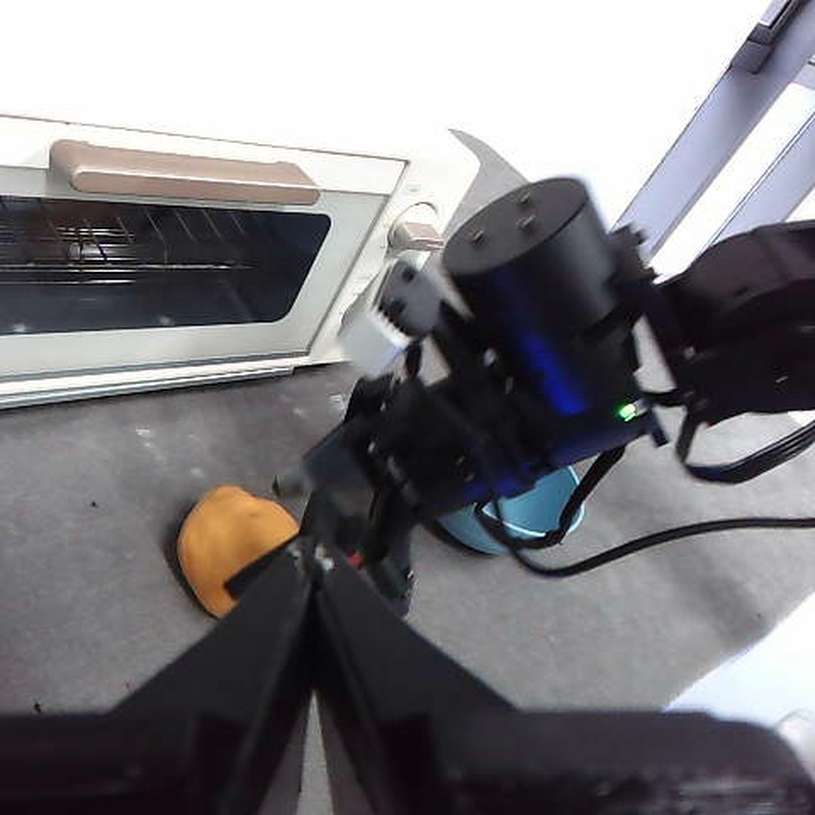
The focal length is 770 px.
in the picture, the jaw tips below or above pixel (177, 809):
above
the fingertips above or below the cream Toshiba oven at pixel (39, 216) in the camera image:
below
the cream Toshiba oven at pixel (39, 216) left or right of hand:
left
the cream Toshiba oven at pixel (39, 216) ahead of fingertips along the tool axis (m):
0.28
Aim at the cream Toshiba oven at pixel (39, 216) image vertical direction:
up
